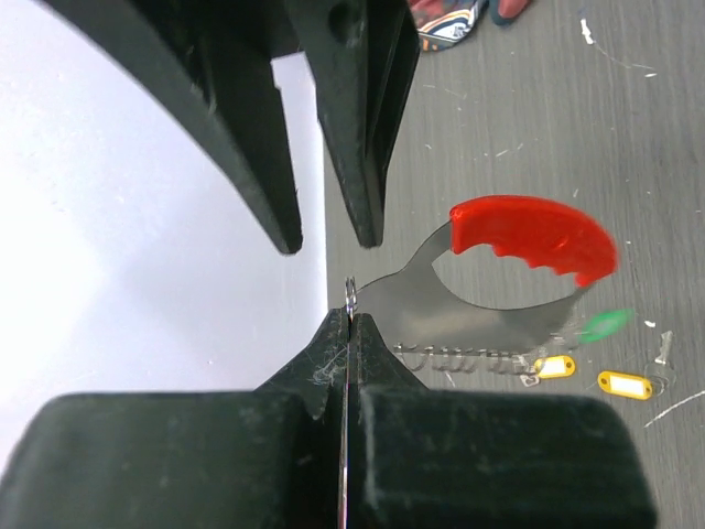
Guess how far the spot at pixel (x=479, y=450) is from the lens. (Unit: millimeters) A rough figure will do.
About 32 millimetres from the camera.

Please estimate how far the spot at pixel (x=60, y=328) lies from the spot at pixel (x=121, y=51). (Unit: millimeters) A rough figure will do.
Roughly 683 millimetres.

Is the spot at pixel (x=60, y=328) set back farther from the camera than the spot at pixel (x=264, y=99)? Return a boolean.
true

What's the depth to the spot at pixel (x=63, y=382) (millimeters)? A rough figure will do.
I'd say 649 millimetres.

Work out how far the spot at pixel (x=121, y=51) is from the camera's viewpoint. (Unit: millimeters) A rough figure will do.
110 millimetres, roughly.

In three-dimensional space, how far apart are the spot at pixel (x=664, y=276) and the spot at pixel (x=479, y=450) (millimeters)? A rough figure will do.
About 454 millimetres, straight-line.

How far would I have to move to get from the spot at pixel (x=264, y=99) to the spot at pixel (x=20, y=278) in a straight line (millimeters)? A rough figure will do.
Straight line: 665 millimetres.

